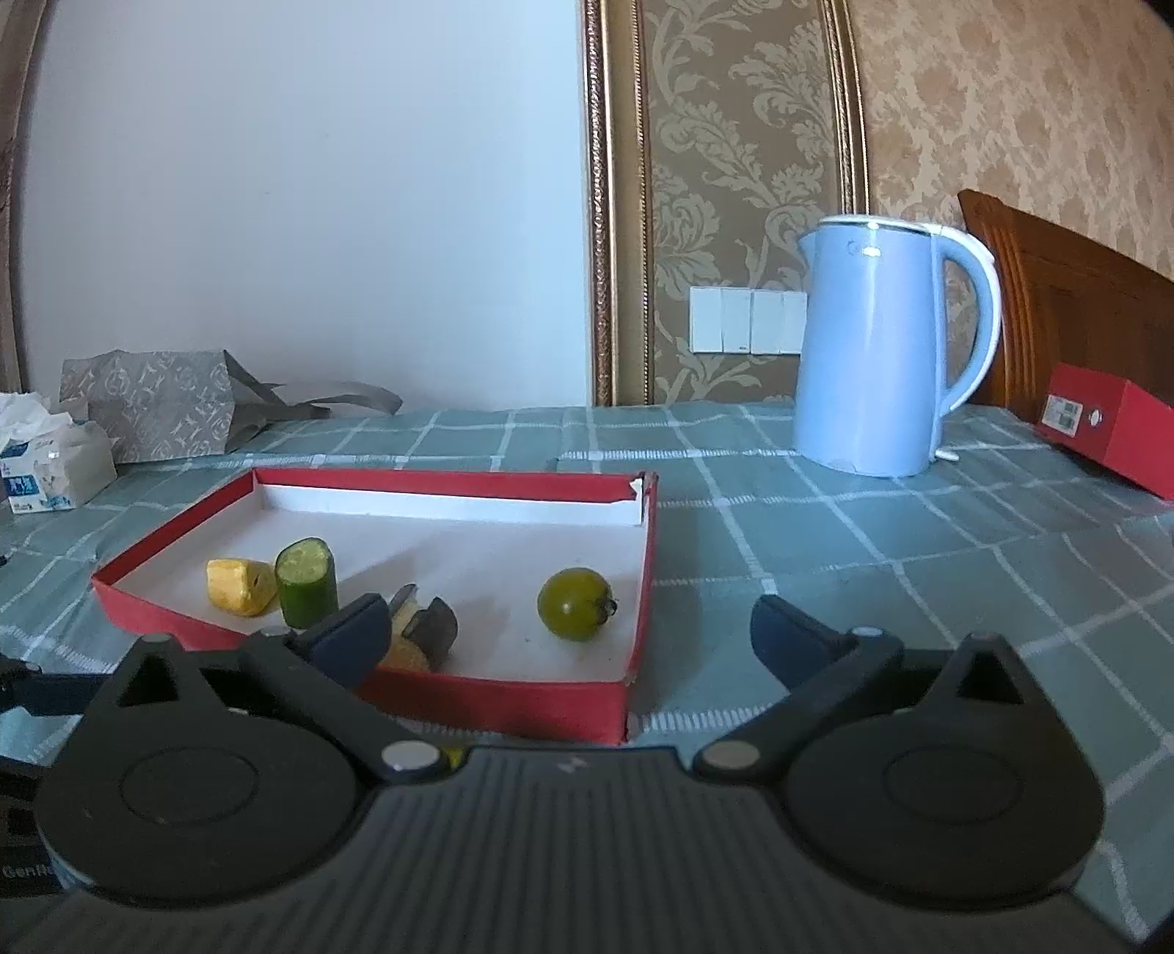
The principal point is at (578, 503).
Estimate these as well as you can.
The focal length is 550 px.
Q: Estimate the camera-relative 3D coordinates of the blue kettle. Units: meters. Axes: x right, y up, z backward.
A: (0.268, 0.062, -0.429)
